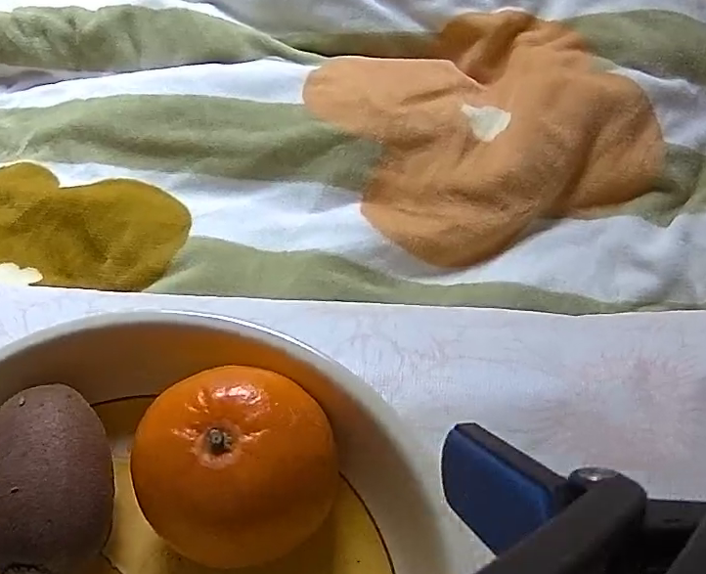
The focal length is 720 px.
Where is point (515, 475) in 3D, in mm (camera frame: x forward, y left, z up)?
(113, -27, -30)

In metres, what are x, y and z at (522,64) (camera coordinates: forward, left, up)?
(0.584, -0.148, 0.183)

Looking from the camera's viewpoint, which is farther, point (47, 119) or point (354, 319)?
point (47, 119)

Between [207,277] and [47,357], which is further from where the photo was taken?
[207,277]

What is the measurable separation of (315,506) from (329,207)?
1.134 ft

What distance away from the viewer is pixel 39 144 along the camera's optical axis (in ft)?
1.949

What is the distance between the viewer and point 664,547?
8.9 centimetres

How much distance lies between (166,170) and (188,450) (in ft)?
1.317

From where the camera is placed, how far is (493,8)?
0.616m

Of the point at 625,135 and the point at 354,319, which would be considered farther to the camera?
the point at 625,135

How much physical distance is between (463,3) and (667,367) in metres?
0.457

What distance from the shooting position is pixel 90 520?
197 millimetres

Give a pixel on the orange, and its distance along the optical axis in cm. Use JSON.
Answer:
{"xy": [235, 465], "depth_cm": 18.7}

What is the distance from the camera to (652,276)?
48.0cm

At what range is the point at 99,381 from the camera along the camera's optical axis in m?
0.232

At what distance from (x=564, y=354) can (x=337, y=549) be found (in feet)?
0.356

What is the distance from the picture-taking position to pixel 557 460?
23.3 centimetres

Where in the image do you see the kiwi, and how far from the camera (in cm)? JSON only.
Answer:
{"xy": [39, 483], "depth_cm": 19.4}

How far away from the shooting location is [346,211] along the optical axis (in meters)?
0.518
